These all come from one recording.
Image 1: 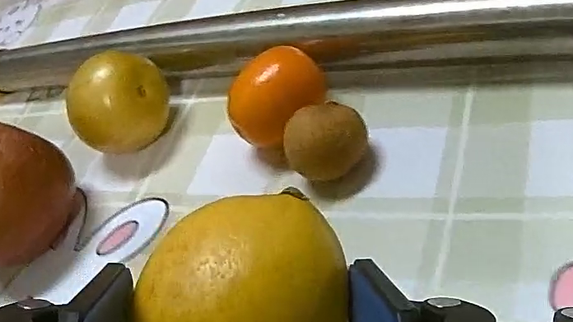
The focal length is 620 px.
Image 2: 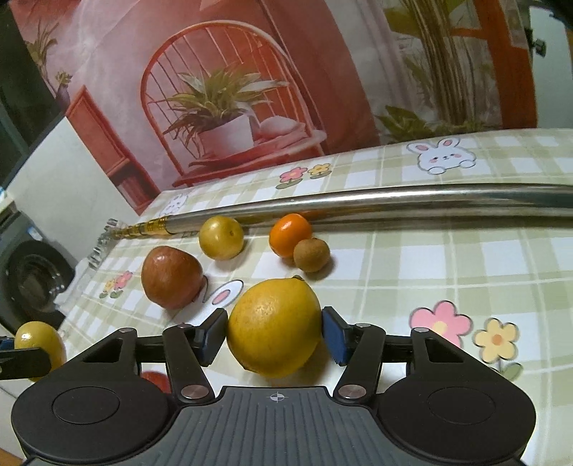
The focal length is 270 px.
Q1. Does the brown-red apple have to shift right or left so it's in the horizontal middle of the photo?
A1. Right.

